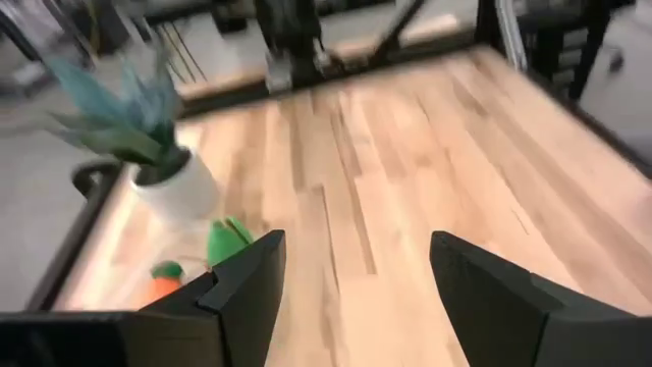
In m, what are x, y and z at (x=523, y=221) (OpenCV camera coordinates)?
(0.239, 0.043, 0.403)

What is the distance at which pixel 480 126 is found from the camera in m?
0.56

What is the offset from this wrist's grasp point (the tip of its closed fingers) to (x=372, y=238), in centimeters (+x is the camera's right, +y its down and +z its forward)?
(4.7, 4.8, 32.3)

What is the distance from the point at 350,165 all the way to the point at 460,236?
0.717 ft

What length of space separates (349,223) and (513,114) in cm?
35.7

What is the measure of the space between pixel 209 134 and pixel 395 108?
1.372 feet

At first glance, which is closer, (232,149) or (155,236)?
(155,236)

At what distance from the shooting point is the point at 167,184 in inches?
18.01

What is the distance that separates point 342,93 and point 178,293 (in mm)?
741

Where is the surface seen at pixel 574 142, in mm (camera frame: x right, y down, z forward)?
(364, -66, 485)

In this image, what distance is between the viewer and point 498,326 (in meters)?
0.07

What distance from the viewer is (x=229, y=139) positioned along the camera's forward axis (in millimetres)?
713

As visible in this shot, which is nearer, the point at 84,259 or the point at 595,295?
the point at 595,295

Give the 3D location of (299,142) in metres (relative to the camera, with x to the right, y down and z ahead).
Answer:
(-0.058, -0.087, 0.644)

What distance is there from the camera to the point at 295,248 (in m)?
0.45

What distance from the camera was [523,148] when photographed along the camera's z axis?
1.641 ft

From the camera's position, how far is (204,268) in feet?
1.48

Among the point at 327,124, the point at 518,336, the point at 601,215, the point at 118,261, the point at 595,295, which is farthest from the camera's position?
the point at 327,124

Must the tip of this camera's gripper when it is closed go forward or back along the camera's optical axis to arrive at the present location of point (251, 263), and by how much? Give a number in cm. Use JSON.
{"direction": "back", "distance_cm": 3.1}

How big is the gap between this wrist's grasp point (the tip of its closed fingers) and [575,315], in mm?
63

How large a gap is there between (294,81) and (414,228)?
45.3 centimetres

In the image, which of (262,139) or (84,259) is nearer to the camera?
(84,259)

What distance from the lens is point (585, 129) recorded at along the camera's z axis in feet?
1.64

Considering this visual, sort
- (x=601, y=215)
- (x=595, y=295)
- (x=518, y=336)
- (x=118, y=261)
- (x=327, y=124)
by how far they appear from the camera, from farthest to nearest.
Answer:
(x=327, y=124) → (x=118, y=261) → (x=601, y=215) → (x=595, y=295) → (x=518, y=336)

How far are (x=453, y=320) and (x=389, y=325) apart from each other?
281 mm

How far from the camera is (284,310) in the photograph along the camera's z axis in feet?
1.25

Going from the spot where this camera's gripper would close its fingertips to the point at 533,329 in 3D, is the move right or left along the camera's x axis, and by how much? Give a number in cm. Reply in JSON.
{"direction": "right", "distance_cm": 2.7}
